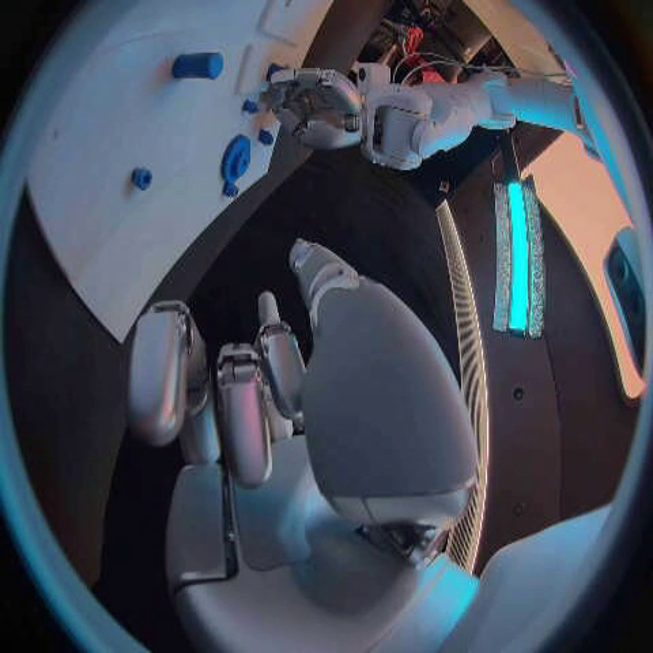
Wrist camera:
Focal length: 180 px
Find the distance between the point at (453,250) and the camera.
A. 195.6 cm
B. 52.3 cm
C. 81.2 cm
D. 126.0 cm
A.
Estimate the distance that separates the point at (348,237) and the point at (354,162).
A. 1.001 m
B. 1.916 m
A.
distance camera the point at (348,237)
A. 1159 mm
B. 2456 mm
A.
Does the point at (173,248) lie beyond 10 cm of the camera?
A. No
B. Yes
B.
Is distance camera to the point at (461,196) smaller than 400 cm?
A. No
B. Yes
B.
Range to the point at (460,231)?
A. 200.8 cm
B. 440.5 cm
A.
